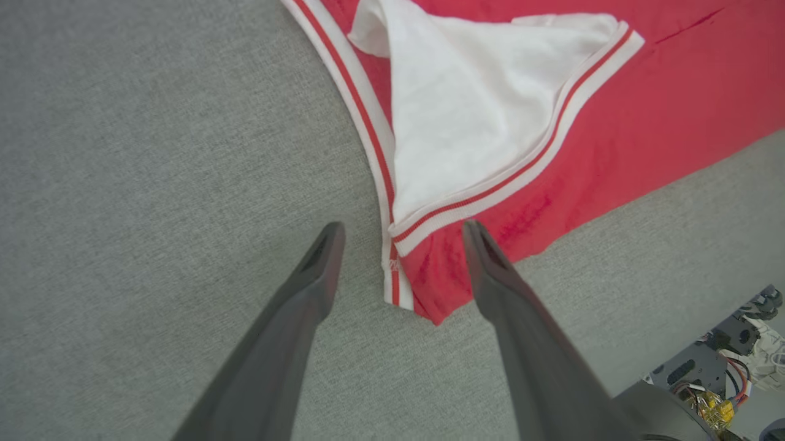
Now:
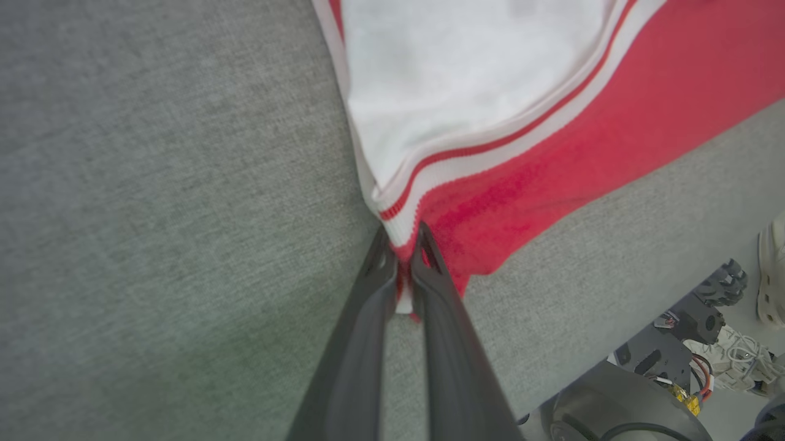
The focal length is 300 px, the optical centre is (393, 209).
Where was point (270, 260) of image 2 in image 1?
[402, 376]
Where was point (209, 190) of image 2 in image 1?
[371, 347]
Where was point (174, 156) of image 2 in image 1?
[355, 334]
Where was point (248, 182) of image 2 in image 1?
[390, 341]
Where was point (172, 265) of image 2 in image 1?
[354, 384]
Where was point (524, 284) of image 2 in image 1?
hidden
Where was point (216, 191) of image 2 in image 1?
[375, 347]
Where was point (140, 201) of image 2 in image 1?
[340, 357]
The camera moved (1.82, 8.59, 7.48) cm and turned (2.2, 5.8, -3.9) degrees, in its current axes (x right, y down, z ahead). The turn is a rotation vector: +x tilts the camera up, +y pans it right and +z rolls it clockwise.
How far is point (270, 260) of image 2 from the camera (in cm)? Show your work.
Same point in image 1: (402, 376)
Lens distortion: small
Corrected for the turn = (402, 376) rotated by (-2.2, -5.8, 3.9) degrees = (359, 391)
Parallax in y = 391 - 260 = 131 px
Pixels from centre = 391 - 209 = 182 px
Depth = (focal length * move down - pixels from centre * move ahead) / parallax = (300 * 8.59 - 182 * 7.48) / 131 = (2577 - 1361.36) / 131 = 1215.64 / 131 = 9.3 cm
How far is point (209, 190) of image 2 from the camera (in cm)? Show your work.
Same point in image 1: (371, 347)
Lens distortion: small
Corrected for the turn = (371, 347) rotated by (-2.2, -5.8, 3.9) degrees = (329, 360)
Parallax in y = 360 - 190 = 170 px
Pixels from centre = 360 - 209 = 151 px
Depth = (focal length * move down - pixels from centre * move ahead) / parallax = (300 * 8.59 - 151 * 7.48) / 170 = (2577 - 1129.48) / 170 = 1447.52 / 170 = 8.5 cm
